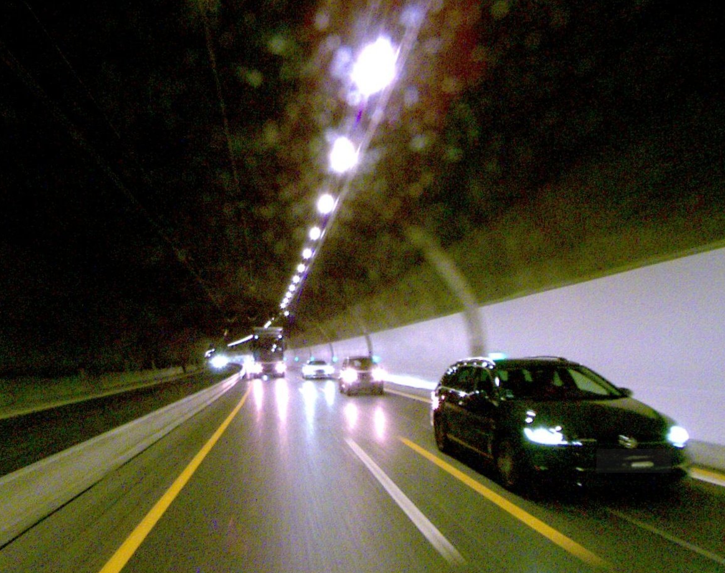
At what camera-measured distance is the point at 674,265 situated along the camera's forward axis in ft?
34.4

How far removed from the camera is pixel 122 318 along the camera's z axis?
3251cm

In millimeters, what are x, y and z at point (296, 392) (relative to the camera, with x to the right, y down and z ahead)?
(-3030, 4730, 24758)

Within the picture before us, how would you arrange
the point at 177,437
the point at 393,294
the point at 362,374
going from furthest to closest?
the point at 393,294, the point at 362,374, the point at 177,437

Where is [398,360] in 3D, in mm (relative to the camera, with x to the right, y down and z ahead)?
(1819, 4209, 32290)

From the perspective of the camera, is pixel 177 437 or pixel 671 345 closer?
pixel 671 345

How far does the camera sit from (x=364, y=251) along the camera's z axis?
2615 centimetres

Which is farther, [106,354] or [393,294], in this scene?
[106,354]

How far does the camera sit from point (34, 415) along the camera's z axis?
1673 cm

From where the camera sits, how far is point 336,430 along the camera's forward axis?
12.4 metres

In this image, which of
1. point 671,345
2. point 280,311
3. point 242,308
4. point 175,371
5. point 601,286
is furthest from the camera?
point 242,308

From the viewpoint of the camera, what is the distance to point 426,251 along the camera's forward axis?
20.6 metres

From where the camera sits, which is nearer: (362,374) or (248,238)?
(362,374)

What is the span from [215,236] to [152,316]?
45.7 feet

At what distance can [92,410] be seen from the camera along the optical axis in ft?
59.7

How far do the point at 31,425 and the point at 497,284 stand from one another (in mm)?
13726

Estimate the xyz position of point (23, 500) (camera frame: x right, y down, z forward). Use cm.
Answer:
(-312, 193, 461)

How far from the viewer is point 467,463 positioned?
758cm

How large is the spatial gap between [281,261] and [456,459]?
1238 inches

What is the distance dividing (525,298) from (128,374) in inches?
1125

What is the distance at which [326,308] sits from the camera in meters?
48.9

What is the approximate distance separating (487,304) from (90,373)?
68.1ft

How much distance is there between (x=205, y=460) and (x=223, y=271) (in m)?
33.2
